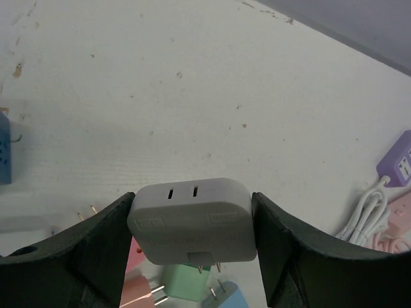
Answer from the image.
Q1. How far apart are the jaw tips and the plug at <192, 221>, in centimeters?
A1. Distance is 2.8 centimeters.

